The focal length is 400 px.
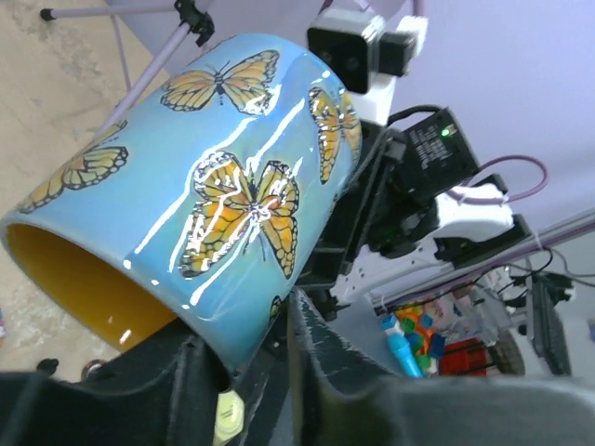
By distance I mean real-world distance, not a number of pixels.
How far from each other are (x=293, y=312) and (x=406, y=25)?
207mm

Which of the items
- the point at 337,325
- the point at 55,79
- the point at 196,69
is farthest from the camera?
the point at 337,325

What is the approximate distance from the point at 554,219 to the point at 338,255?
0.80 m

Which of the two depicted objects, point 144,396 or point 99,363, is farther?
point 99,363

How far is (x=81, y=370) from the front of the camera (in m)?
0.48

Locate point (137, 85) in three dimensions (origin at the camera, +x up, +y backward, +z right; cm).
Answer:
(19.6, -55.9, -23.0)

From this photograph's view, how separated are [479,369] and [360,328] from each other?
6.012ft

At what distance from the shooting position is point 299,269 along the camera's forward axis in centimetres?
12.9

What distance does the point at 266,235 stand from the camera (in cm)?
11.3

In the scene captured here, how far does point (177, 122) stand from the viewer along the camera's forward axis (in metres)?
0.11

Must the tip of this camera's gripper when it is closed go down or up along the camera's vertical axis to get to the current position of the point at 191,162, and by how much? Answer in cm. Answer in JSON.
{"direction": "up", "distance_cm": 4.1}

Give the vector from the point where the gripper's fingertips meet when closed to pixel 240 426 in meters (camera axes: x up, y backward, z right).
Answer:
(-0.228, -0.343, -0.056)

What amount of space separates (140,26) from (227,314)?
0.95m

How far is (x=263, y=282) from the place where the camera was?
0.365 ft

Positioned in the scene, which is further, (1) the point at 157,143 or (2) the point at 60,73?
(2) the point at 60,73

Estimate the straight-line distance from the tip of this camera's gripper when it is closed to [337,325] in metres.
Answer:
0.79

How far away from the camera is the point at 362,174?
238mm

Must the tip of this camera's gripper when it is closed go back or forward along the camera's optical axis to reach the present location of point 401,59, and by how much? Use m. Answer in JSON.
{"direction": "forward", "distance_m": 0.087}

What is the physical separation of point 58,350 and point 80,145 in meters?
0.33

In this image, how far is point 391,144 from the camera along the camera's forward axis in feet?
0.80

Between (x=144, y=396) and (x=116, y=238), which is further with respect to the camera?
(x=116, y=238)

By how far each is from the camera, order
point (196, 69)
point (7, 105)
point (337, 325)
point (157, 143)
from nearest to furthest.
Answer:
point (157, 143) → point (196, 69) → point (7, 105) → point (337, 325)

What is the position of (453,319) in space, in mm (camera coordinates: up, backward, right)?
(-275, -1157, 442)

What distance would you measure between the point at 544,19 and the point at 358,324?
0.70 m

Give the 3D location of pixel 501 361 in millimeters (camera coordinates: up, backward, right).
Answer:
(-680, -1988, 996)

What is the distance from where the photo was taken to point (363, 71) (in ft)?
0.78

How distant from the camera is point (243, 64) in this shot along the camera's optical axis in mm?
127
